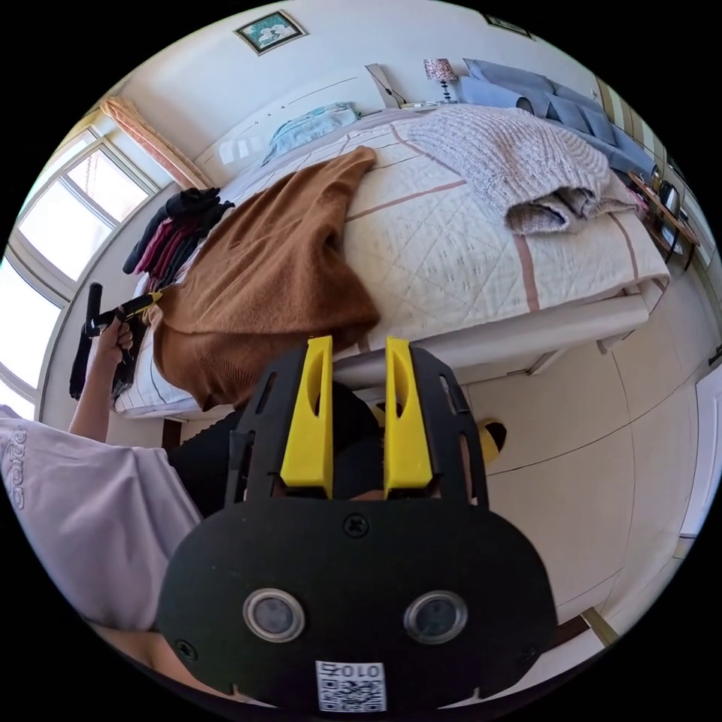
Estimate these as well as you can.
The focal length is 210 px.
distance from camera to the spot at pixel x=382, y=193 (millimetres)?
241 millimetres
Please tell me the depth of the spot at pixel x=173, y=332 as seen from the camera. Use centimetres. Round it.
33 centimetres
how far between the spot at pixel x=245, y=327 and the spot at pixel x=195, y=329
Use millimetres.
141 millimetres
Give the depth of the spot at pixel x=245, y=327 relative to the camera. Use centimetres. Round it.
24 centimetres
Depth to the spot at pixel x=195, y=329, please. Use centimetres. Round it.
29 centimetres
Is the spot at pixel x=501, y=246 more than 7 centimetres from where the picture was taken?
yes
